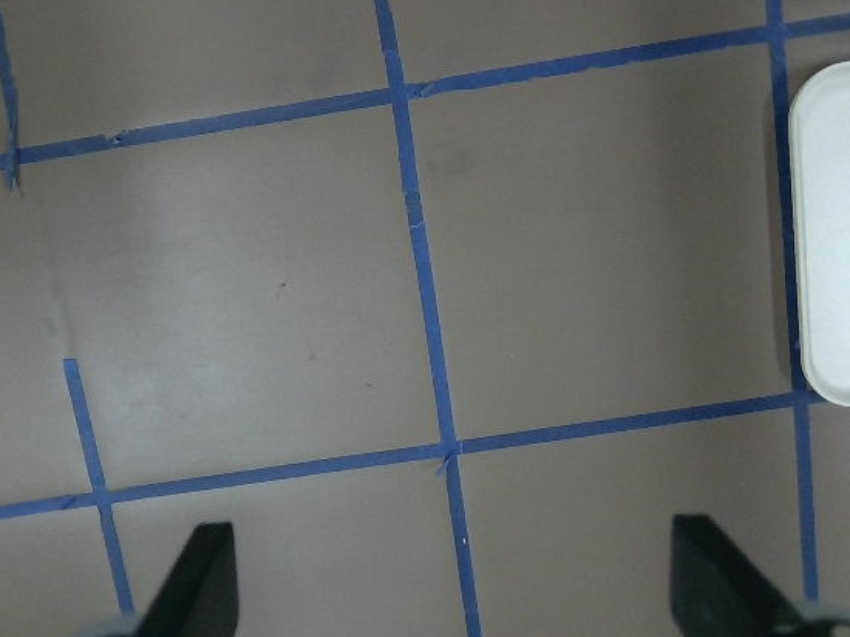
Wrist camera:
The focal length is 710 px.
* **sideways alignment to the white tray at x=841, y=107 (mm):** right 269
* **Image-frame vertical shift to point the gripper at the white tray at x=841, y=107:** up
* **the white tray at x=841, y=107 depth along approach from the gripper tips (mm):** 303
